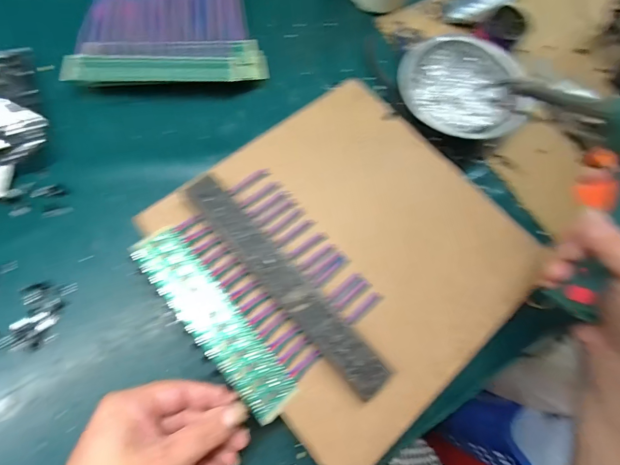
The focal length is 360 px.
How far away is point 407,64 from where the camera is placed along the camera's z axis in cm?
38.9

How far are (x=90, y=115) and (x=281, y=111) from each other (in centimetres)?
19.3

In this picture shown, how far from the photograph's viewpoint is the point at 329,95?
365 mm

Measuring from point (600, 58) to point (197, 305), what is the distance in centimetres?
54.1

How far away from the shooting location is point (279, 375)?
26.4 cm

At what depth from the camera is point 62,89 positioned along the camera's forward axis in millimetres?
338

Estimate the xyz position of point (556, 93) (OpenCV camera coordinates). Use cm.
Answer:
(19.4, -11.1, 30.7)

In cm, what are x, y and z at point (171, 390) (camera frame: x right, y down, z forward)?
(-9.4, 10.6, 23.6)

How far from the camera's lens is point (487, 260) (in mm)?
313

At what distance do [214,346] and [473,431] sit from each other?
2.552 ft

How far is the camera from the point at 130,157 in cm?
33.7

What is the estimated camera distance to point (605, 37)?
0.459 meters

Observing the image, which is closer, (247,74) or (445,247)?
(445,247)

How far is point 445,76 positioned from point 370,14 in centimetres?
12.8

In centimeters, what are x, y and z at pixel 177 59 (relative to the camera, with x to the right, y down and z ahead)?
(-13.8, -17.8, 36.2)

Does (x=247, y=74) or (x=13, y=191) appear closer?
(x=13, y=191)

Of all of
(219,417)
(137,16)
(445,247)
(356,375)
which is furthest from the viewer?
(137,16)

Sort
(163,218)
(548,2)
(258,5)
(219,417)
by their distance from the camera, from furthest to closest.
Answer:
1. (548,2)
2. (258,5)
3. (163,218)
4. (219,417)

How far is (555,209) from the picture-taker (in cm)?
38.1

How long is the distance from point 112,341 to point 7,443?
9.5cm

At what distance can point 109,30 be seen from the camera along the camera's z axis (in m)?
0.361

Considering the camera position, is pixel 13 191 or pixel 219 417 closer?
pixel 219 417

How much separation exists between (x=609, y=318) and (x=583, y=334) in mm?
28
